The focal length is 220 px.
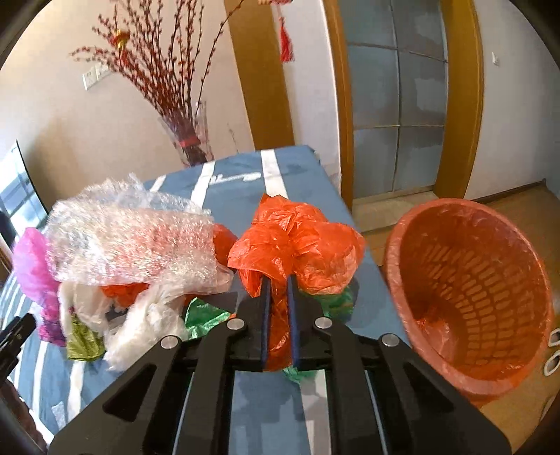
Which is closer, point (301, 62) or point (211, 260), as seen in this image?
point (211, 260)

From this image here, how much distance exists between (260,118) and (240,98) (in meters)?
0.113

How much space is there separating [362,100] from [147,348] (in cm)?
133.0

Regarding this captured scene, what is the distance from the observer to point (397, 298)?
17.0 cm

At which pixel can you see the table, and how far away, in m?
(245,182), 0.364 m

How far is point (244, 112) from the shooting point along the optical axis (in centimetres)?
74.5

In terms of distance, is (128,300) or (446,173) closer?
(128,300)

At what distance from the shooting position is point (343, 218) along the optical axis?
25.4cm

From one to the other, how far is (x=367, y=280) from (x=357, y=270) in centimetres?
1.5

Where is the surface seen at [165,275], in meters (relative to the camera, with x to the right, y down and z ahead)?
(-0.085, 0.035, 0.143)

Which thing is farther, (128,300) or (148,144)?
(148,144)

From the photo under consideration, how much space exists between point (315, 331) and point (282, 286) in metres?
0.043

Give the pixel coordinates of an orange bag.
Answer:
[298, 242]

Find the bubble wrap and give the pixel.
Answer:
(133, 242)

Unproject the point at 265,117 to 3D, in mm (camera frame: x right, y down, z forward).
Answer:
(-53, -424, 755)

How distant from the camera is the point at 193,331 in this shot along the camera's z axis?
0.132 metres

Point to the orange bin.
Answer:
[473,298]

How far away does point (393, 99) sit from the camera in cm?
100.0

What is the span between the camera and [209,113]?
726mm

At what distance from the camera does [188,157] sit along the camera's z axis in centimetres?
52.1

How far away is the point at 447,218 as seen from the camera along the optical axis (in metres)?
0.261
